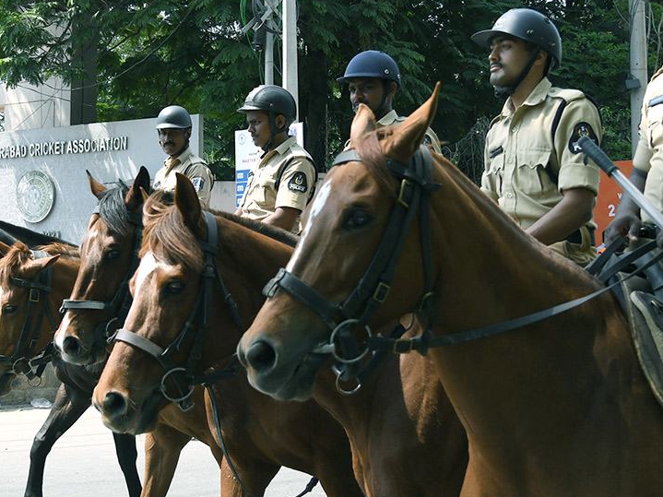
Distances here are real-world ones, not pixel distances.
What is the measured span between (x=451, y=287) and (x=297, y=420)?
6.96ft

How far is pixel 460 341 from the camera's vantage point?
274 centimetres

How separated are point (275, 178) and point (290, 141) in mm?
314

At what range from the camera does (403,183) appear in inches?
101

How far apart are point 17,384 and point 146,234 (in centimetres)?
872

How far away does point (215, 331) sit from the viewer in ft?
14.0

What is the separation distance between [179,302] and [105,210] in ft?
4.22

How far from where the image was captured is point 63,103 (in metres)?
22.4

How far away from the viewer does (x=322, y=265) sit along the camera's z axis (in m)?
2.51

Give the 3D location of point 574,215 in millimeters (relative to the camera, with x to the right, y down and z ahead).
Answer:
(1019, -140, 3959)

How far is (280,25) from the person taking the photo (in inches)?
644

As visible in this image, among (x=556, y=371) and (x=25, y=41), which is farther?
(x=25, y=41)

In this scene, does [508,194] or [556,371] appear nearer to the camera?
[556,371]

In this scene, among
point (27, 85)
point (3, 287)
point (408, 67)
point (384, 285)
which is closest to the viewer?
point (384, 285)

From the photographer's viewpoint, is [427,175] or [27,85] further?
[27,85]

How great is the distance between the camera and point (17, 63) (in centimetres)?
1797

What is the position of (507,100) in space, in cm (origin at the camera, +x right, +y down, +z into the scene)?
(88, -74, 468)

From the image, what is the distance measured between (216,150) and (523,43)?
65.9 feet

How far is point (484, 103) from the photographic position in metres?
18.4

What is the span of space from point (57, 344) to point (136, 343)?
44.0 inches

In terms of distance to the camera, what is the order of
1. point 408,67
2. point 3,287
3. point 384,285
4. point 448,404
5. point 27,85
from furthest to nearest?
point 27,85 > point 408,67 > point 3,287 > point 448,404 > point 384,285

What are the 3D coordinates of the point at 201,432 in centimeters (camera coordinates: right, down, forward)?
(-75, 106, 549)

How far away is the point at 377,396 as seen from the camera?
4159mm
